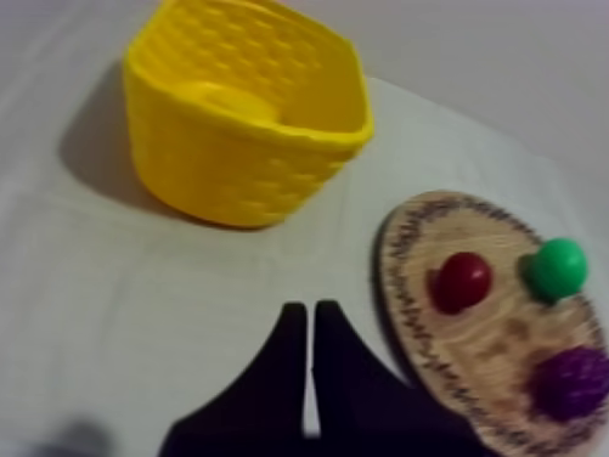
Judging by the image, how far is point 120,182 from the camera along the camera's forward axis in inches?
14.58

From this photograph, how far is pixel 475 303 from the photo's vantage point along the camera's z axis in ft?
1.325

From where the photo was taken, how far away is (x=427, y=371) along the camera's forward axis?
0.347m

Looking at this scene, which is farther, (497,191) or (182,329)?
(497,191)

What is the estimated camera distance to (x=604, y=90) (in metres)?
0.694

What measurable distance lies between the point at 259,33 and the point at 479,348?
15.17 inches

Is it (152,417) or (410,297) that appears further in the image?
(410,297)

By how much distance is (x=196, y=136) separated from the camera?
0.987 ft

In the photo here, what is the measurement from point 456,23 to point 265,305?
53.2 centimetres

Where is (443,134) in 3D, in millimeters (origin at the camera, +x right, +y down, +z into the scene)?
(205, -140, 667)

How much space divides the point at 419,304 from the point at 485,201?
21.6 centimetres

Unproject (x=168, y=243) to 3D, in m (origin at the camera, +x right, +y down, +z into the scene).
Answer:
(-0.104, 0.012, 0.349)

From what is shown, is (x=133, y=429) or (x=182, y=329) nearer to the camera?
(x=133, y=429)

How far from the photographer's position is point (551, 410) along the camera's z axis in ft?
1.183

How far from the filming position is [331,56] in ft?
1.518

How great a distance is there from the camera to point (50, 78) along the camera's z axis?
42.3 cm

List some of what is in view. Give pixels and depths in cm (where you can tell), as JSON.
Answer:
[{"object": "basket", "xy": [225, 176], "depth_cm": 33.2}, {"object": "banana", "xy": [227, 101]}]

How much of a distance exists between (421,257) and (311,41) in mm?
248
